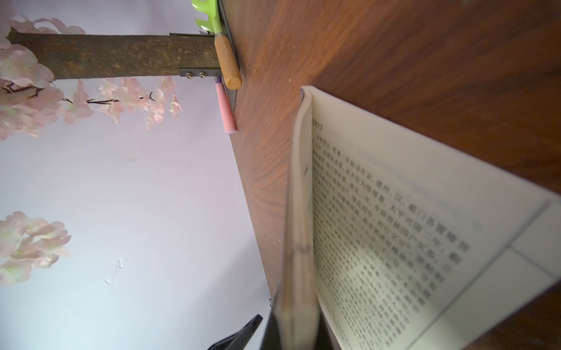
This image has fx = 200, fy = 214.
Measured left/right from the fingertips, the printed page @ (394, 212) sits 5.1 centimeters right.
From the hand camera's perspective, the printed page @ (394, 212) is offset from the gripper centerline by 3.1 centimeters up.
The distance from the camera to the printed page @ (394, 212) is 9.4 centimeters.
